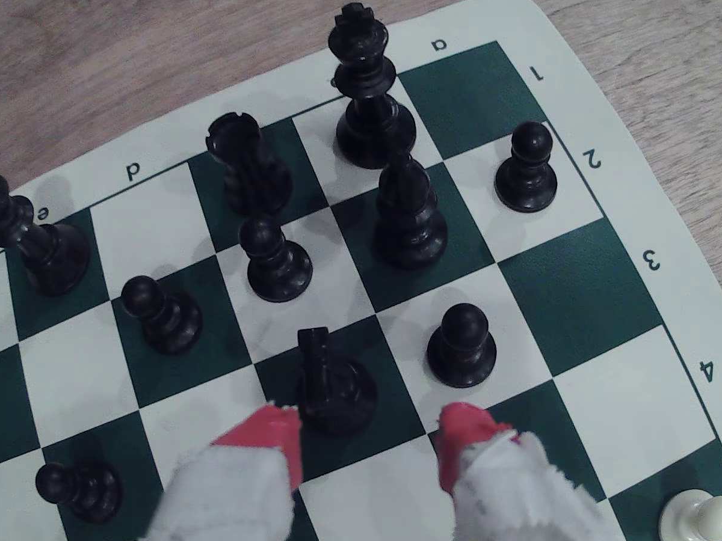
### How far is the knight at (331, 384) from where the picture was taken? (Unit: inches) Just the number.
7.2

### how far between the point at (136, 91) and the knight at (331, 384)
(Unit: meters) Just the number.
0.140

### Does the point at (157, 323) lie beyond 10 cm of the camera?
yes

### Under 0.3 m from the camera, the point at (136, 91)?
yes

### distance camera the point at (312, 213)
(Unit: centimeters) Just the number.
22.3

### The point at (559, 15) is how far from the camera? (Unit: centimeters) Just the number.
24.5

